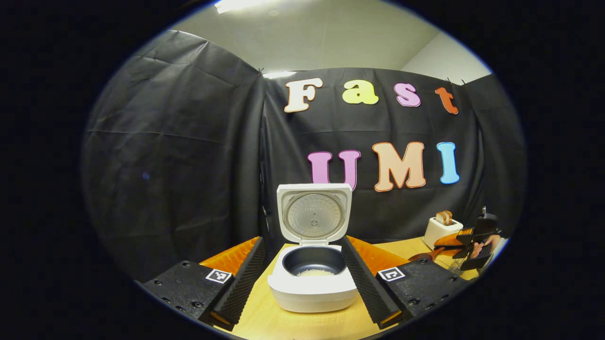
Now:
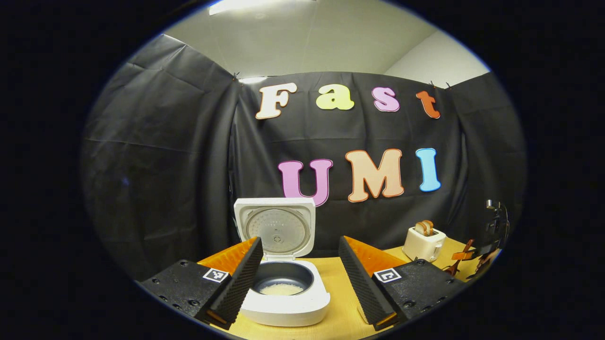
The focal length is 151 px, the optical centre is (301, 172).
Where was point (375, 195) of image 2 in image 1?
[399, 186]
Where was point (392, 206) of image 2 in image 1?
[414, 196]
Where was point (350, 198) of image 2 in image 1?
[377, 188]
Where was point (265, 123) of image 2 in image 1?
[294, 115]
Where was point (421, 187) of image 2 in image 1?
[442, 179]
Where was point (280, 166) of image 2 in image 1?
[310, 157]
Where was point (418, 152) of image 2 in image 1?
[438, 145]
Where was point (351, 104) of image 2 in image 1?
[376, 98]
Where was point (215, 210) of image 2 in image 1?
[247, 199]
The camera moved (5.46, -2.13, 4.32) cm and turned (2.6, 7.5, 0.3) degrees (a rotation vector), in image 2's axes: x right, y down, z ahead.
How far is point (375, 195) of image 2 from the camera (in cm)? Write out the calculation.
Match in image 1: (399, 186)
Lens distortion: too large to triangulate
Depth by eye: about 70.1 cm
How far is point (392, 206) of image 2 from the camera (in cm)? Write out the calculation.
Match in image 1: (414, 196)
Lens distortion: too large to triangulate
Depth by eye: about 69.4 cm
